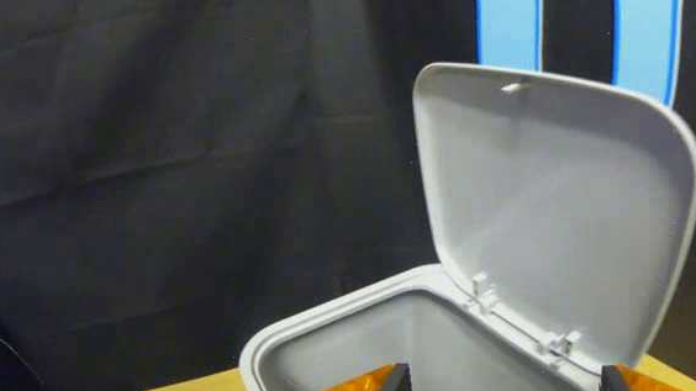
Q: Roughly how far is the point at <316, 211> from the raised lid @ <554, 207> in the actual scene?
A: 79.8 cm
B: 159.0 cm
C: 317.0 cm
D: 40.0 cm
A: A
Q: Camera-wise, the raised lid @ <554, 207> or the bin @ <319, 355>, which is closer?
A: the bin
B: the raised lid
A: B
Q: How far is the point at <262, 163> from where the picture was taken?
A: 189.3 cm
B: 87.3 cm
A: B
Q: What is the Euclidean distance between the point at <686, 185> and the bin @ <319, 355>?
A: 28.7 cm
B: 61.1 cm
C: 89.1 cm
D: 41.9 cm
A: A
